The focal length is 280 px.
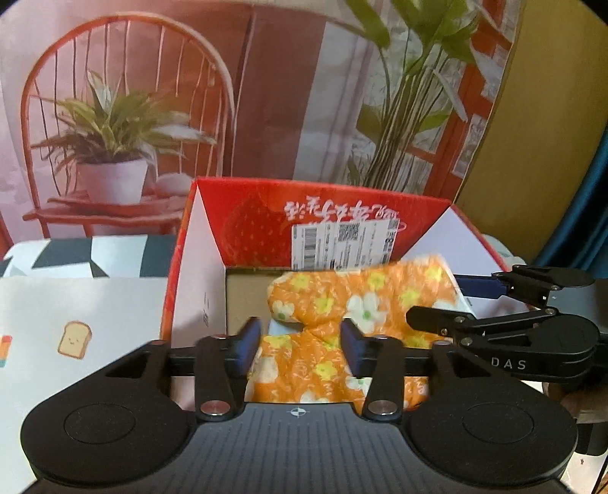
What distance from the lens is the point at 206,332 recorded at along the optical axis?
0.659ft

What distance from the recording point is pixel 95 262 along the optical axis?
0.31 metres

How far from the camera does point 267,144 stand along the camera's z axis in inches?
17.62

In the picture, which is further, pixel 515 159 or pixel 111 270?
pixel 515 159

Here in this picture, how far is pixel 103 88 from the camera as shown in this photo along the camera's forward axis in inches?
11.77

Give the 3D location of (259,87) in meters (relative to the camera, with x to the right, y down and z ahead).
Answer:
(-0.060, -0.254, 0.373)

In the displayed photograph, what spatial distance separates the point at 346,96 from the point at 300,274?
1.057ft

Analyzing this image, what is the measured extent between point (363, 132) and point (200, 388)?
487 mm

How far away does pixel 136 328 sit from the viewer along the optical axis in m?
0.26

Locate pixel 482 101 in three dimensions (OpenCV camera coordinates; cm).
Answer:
(37.5, -31.6, 42.7)

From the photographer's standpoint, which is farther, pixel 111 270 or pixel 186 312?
pixel 111 270

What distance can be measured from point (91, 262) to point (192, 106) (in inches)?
10.66

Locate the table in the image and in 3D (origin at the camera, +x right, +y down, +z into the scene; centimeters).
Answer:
(57,304), at (-29.5, 5.9, 25.0)

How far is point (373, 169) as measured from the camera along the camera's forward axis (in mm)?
515

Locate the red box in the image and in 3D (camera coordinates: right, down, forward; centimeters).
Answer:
[179, 274], at (-7.6, 1.2, 17.0)

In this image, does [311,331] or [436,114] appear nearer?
[311,331]

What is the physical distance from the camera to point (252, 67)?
0.35 m

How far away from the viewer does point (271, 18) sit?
11.65 inches

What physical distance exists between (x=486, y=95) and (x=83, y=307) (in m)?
0.76
